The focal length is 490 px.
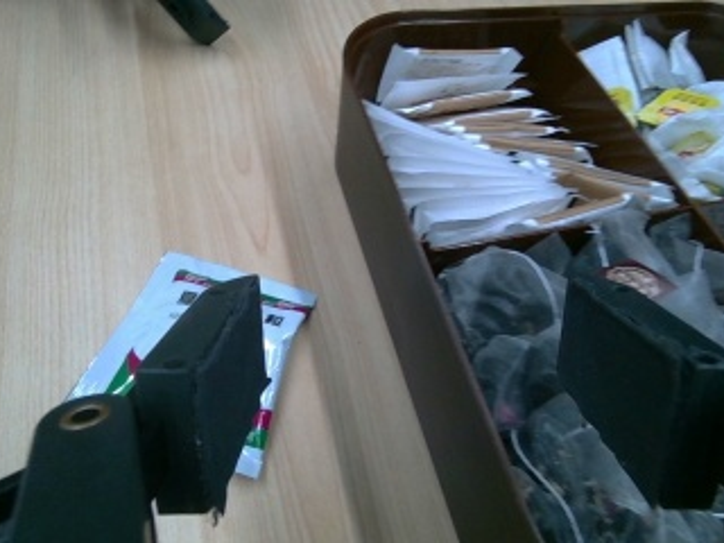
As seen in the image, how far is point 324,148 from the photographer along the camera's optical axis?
262 mm

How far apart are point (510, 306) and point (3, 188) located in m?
0.23

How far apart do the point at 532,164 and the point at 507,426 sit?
106mm

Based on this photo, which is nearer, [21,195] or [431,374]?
[431,374]

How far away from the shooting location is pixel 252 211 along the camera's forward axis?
0.23 m

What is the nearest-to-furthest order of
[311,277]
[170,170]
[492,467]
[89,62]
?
[492,467] → [311,277] → [170,170] → [89,62]

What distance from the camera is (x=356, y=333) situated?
20.6 cm

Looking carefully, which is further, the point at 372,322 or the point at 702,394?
the point at 372,322

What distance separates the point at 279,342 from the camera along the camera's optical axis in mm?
189

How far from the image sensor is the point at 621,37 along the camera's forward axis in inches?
10.38

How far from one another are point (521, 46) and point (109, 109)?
219 millimetres

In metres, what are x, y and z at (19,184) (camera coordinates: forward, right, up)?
(0.226, -0.157, 0.040)

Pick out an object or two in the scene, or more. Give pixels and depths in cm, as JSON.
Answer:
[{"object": "dark brown four-compartment box", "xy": [390, 261], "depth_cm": 18.8}]

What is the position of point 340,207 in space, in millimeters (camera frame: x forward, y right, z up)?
(242, -10, 32)

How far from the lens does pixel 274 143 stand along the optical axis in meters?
0.26

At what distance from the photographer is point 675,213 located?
0.20 meters

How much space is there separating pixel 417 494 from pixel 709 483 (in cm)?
12.1

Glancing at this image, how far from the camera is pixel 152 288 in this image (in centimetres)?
20.4
